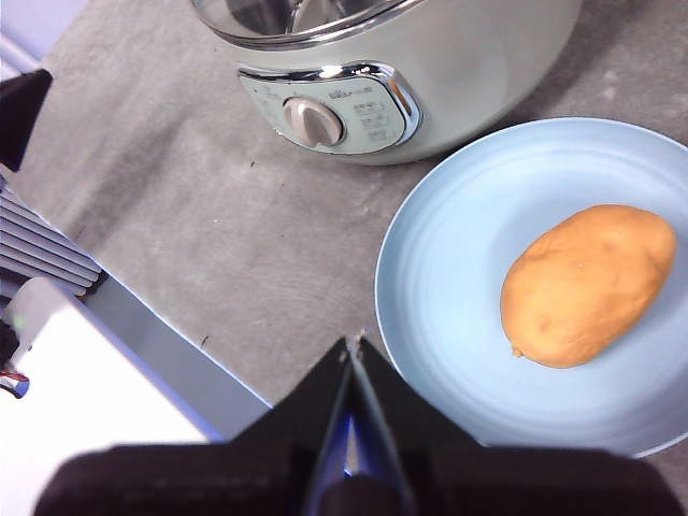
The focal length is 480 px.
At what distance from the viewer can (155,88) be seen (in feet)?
1.774

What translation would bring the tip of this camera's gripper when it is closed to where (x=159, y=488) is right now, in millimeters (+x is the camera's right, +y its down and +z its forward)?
(-21, -1, -81)

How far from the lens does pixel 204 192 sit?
0.442 m

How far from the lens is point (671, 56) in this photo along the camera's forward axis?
0.313 m

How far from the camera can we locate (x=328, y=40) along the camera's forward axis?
252mm

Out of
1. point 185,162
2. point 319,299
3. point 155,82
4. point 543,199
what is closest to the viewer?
point 543,199

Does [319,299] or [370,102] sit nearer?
[370,102]

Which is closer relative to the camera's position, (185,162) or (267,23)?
(267,23)

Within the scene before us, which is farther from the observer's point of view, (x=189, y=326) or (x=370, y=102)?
(x=189, y=326)

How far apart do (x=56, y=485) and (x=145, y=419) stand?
0.359 m

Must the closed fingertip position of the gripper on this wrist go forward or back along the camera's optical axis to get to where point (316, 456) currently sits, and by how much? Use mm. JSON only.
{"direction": "back", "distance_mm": 58}

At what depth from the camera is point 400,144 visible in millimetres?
311

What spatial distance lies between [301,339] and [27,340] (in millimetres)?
296

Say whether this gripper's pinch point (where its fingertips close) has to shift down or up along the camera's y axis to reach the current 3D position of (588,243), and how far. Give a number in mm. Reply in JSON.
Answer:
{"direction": "up", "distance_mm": 32}

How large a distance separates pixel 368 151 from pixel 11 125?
278mm

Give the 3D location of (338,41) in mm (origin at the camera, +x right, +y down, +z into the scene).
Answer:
(-8, -111, 250)

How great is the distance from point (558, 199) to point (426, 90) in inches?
4.20

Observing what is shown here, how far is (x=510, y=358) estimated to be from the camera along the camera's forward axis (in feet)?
0.911

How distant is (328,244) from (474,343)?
133 mm

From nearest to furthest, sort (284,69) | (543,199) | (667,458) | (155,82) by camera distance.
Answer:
(667,458) < (284,69) < (543,199) < (155,82)

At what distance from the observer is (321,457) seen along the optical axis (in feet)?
0.265

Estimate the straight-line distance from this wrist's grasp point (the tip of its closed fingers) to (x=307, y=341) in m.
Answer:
0.212

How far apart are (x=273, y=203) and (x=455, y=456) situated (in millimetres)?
362

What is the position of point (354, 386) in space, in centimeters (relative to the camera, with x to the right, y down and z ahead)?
(0.0, 3.0, 11.2)

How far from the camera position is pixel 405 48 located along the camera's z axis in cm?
25.4

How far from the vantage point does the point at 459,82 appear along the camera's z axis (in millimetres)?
279

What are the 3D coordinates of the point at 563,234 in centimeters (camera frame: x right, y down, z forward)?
(10.4, -1.1, 24.0)
